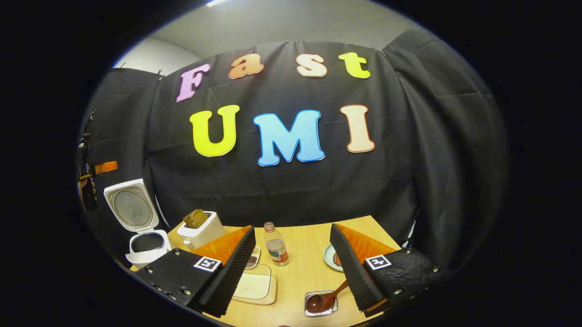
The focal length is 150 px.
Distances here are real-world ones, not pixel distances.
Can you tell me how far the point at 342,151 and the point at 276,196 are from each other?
438 millimetres

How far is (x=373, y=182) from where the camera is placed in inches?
28.59

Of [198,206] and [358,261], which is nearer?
[358,261]

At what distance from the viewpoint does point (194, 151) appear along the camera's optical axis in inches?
28.21

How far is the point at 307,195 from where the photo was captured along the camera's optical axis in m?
0.755

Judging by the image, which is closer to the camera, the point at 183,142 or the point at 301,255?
the point at 301,255

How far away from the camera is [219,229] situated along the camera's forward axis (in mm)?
548

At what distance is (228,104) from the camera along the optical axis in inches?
27.69

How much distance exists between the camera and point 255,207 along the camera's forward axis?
0.766 metres

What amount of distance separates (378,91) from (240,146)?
91.0 cm

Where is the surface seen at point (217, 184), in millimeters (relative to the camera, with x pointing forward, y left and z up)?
(751, 425, -118)

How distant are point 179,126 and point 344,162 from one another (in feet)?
3.298

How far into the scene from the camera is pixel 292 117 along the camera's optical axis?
2.377 feet

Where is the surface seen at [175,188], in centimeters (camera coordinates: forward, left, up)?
(71.2, 75.7, -16.4)

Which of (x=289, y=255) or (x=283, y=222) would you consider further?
(x=283, y=222)

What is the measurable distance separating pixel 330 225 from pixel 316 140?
0.492 metres

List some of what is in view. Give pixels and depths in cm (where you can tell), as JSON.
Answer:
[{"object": "small metal holder", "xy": [333, 309]}, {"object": "white toaster", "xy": [200, 230], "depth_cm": 41.0}, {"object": "cooker", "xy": [144, 247]}, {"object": "bottle", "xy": [275, 250], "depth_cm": 38.8}, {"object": "wooden table", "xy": [300, 277], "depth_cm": 35.2}]

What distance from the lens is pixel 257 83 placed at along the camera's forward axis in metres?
0.701
